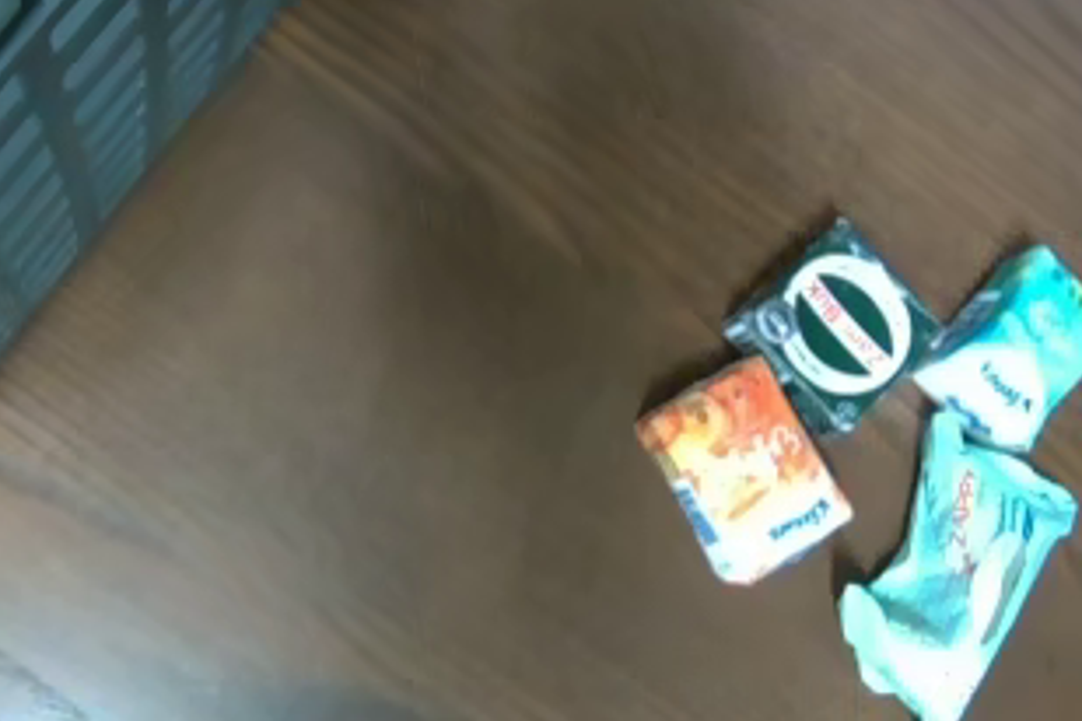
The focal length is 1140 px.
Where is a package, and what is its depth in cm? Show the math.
Location: (730, 442)
Edges: (695, 385), (794, 559)
Apparent size = √((794 - 695)² + (559 - 385)²) = 200 px
Physical size ≈ 7.6 cm
Depth = focal length · physical size / apparent size = 1140 · 7.6 / 200 = 43.3 cm
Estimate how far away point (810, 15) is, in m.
0.492
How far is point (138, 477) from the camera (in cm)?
42.6
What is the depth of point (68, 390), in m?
0.426
